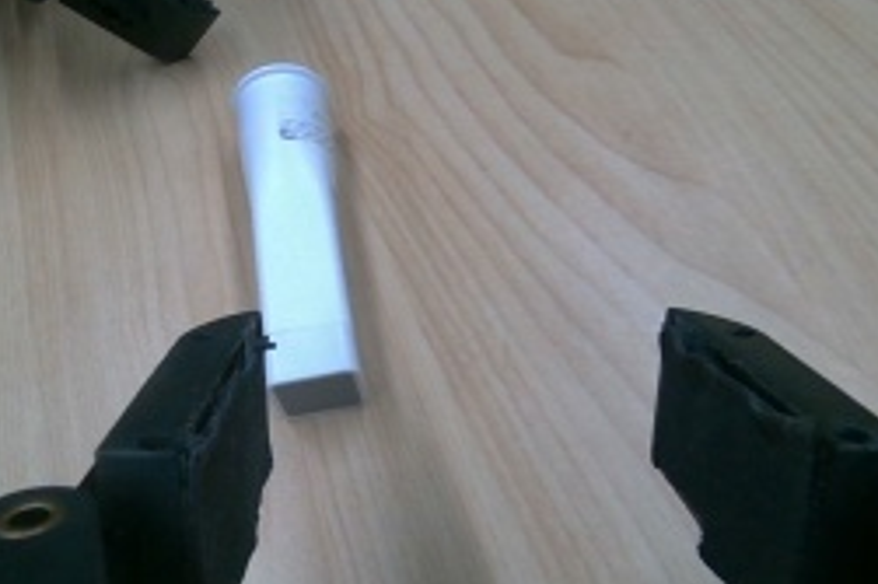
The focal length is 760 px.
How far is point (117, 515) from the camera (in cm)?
6.8
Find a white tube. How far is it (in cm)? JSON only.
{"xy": [313, 372], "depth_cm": 15.5}
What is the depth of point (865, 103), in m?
0.206
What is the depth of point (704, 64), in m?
0.219
